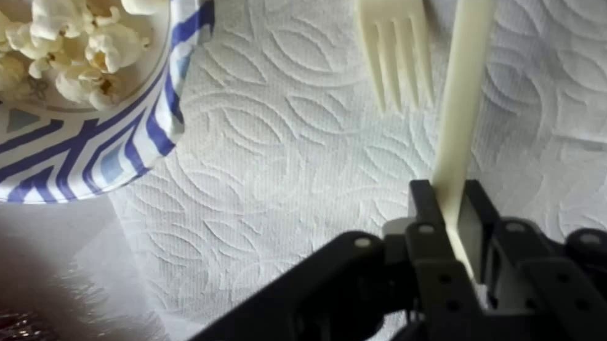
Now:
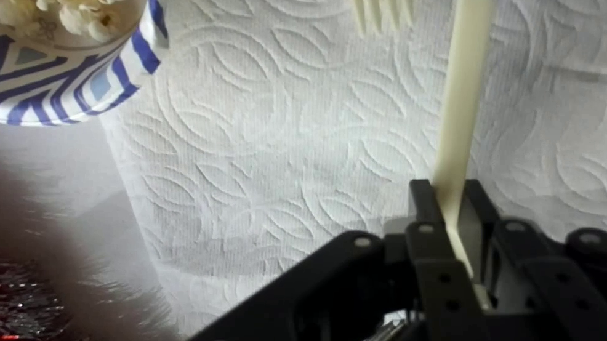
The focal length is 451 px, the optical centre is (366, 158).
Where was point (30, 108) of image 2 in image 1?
[33, 189]
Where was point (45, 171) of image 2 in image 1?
[39, 227]
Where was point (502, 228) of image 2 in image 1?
on the gripper
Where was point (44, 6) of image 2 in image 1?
[37, 74]
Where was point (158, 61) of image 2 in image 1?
[174, 145]
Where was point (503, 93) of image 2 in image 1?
[514, 160]
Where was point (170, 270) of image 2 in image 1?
[176, 318]
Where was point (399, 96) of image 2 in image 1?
[412, 161]
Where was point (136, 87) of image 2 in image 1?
[149, 168]
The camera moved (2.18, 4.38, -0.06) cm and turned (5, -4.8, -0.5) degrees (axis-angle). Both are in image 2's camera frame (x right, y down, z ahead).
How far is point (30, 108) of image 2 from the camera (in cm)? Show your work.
In image 1: (33, 189)
Lens distortion: small
Without the rotation = (33, 189) rotated by (-5, 4.8, 0.5) degrees = (85, 223)
Disparity in y = 223 - 108 = 115 px
Pixels from centre = 223 - 158 = 65 px
Depth = (focal length * move down - pixels from centre * move ahead) / disparity = (451 * 4.38 - 65 * (-0.06)) / 115 = (1975.38 - (-3.9)) / 115 = 1979.28 / 115 = 17.2 cm
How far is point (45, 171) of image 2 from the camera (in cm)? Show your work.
In image 1: (39, 227)
Lens distortion: small
Without the rotation = (39, 227) rotated by (-5, 4.8, 0.5) degrees = (88, 260)
Disparity in y = 260 - 171 = 89 px
Pixels from centre = 260 - 158 = 102 px
Depth = (focal length * move down - pixels from centre * move ahead) / disparity = (451 * 4.38 - 102 * (-0.06)) / 89 = (1975.38 - (-6.12)) / 89 = 1981.5 / 89 = 22.3 cm
